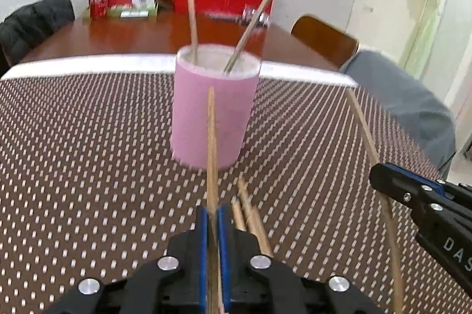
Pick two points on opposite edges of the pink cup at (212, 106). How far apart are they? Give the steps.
True size ≈ 7.6 cm
Edges: (173, 102), (251, 111)
Size in the image = √((251 − 173)² + (111 − 102)²) = 79 px
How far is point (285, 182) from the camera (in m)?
0.272
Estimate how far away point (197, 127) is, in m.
0.240
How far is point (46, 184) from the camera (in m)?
0.221
